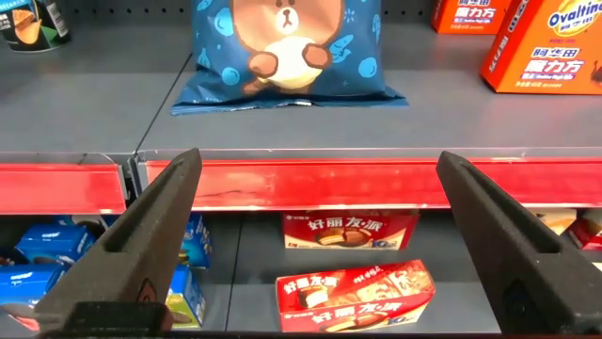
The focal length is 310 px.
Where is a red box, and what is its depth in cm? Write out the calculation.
Pixel: (357, 288)
Edge pixels: (278, 309), (435, 289)
Size in the image = sqrt((435 - 278)^2 + (309 - 289)^2) = 158 px
Real size ≈ 24.9 cm
Distance from the camera = focal length * real size / size in the image = 310 * 24.9 / 158 = 48.9 cm
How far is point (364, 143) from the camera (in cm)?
24.7
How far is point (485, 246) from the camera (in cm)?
9.1
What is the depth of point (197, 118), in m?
0.28
